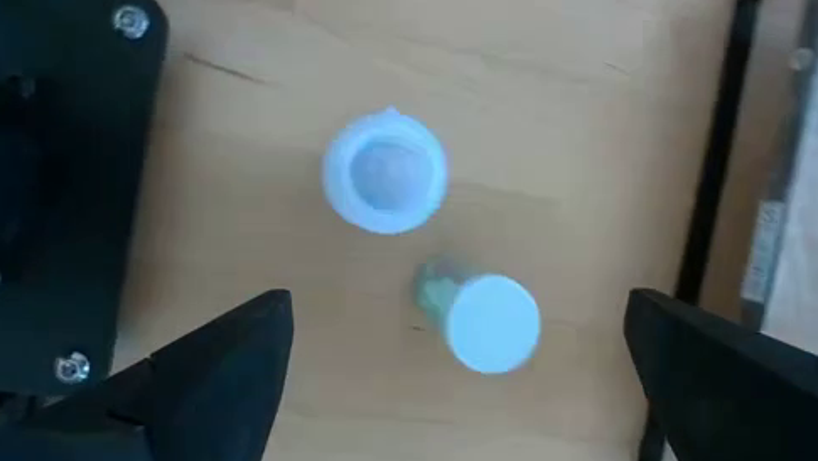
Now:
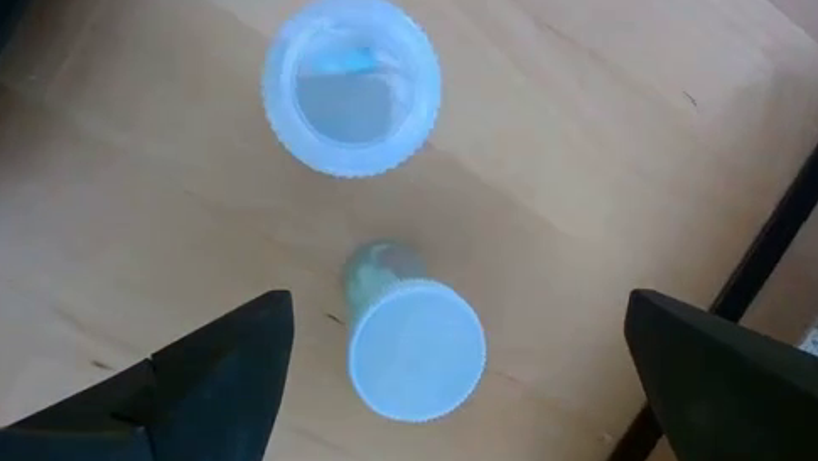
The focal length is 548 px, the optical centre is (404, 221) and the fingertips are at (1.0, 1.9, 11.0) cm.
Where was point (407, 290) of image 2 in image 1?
[473, 287]
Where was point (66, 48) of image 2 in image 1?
[157, 211]
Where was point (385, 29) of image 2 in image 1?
[399, 133]
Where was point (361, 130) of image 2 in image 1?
[405, 196]
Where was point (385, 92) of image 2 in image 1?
[413, 167]
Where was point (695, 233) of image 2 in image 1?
[657, 167]
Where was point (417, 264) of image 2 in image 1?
[467, 265]
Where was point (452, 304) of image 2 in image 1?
[505, 286]
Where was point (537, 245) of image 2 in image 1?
[545, 219]
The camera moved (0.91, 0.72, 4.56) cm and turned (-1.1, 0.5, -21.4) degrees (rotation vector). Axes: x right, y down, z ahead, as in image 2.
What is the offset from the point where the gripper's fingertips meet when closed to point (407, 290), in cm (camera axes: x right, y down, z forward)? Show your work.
In image 1: (473, 287)
Lens distortion: small
Corrected for the turn = (473, 287) rotated by (1.1, -0.5, 21.4) degrees = (441, 296)
Shift in x = 441 - 407 = 34 px
Pixels from centre = 441 - 404 = 37 px
Depth = (focal length · move right - pixels from centre · move ahead) / shift = (548 · 0.91 - 37 · 4.56) / 34 = (498.68 - 168.72) / 34 = 329.96 / 34 = 9.7 cm
Right of the camera = (x - centre x) · depth / focal length = (407 - 404) · 9.7 / 548 = 0.1 cm
Down from the camera = (y - centre y) · depth / focal length = (290 - 221) · 9.7 / 548 = 1.2 cm
From the fingertips = (right, down, depth) - fingertips = (0.1, 1.2, 9.7) - (1.0, 1.9, 11.0) = (-0.9, -0.7, -1.3) cm
Between the fingers? maybe
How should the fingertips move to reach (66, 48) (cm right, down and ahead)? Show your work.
In image 1: (157, 211)
Lens distortion: small
Corrected for the turn = (157, 211) rotated by (1.1, -0.5, 21.4) degrees = (174, 110)
Shift in x = 174 - 66 = 108 px
Pixels from centre = 174 - 404 = -230 px
Depth = (focal length · move right - pixels from centre · move ahead) / shift = (548 · 0.91 - (-230) · 4.56) / 108 = (498.68 - (-1048.8)) / 108 = 1547.48 / 108 = 14.3 cm
Right of the camera = (x - centre x) · depth / focal length = (66 - 404) · 14.3 / 548 = -8.8 cm
Down from the camera = (y - centre y) · depth / focal length = (48 - 221) · 14.3 / 548 = -4.5 cm
From the fingertips = (right, down, depth) - fingertips = (-8.8, -4.5, 14.3) - (1.0, 1.9, 11.0) = (-9.8, -6.4, 3.3) cm
Between the fingers? no
